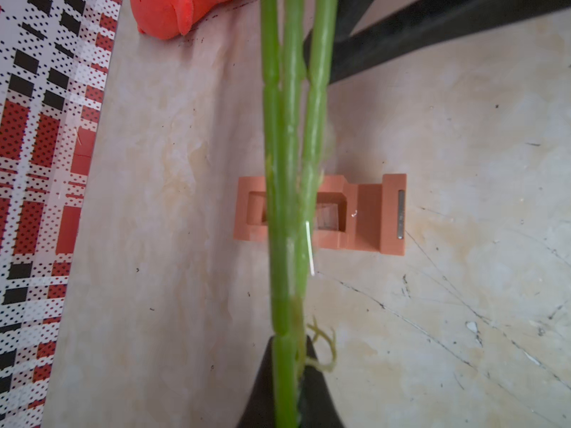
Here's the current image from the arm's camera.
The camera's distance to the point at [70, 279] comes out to 33.7 cm.
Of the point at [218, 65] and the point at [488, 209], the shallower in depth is the point at [488, 209].
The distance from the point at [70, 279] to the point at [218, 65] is 33.4 cm.
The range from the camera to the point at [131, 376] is 27.3 cm.
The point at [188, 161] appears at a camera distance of 27.3 cm.
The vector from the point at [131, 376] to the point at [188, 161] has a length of 23.5 cm.
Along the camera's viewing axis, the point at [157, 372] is 25.9 cm out.
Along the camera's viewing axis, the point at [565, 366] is 14.0 cm out.
